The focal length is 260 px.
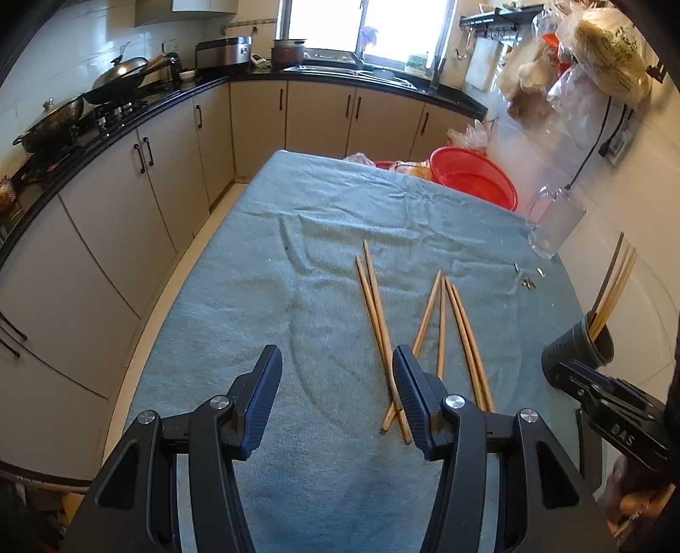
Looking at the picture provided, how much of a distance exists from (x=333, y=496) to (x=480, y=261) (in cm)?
39.7

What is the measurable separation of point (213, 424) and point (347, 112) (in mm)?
1479

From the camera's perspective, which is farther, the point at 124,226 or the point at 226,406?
the point at 124,226

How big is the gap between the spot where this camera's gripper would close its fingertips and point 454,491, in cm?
9.3

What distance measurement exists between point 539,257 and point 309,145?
1.339m

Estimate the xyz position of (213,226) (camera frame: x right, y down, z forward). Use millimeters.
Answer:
(-707, -325, 1347)

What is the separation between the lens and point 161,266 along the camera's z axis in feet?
3.286

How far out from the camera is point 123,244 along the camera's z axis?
0.710 metres

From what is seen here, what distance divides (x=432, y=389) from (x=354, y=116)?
145.8cm

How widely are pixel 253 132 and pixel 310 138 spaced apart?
357 millimetres

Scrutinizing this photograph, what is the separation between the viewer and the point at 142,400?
0.640 ft

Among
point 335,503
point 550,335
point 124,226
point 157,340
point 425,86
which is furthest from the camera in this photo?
point 425,86

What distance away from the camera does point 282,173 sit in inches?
18.11

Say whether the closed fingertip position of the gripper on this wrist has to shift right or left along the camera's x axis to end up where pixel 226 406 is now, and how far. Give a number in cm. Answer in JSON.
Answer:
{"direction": "left", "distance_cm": 3.7}

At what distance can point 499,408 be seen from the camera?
9.68 inches

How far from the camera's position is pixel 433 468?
0.666ft

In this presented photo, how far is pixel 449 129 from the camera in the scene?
105.5 centimetres

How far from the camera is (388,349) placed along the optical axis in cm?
26.2

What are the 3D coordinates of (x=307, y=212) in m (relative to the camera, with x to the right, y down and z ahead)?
(-0.047, -0.112, 0.399)

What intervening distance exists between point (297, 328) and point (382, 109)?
132.4 cm

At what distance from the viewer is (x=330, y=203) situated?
0.421 m

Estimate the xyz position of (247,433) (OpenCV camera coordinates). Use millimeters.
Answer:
(-28, 47, 68)

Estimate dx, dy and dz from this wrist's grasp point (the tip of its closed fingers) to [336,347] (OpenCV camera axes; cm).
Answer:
(-0.1, 3.2, 14.3)

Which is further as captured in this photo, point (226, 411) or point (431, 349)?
point (431, 349)

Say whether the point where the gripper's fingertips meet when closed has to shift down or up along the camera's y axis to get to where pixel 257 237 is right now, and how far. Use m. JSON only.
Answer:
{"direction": "up", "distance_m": 0.101}

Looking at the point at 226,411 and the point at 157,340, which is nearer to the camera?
the point at 226,411

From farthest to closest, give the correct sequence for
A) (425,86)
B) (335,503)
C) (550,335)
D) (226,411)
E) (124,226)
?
(425,86) → (124,226) → (550,335) → (335,503) → (226,411)
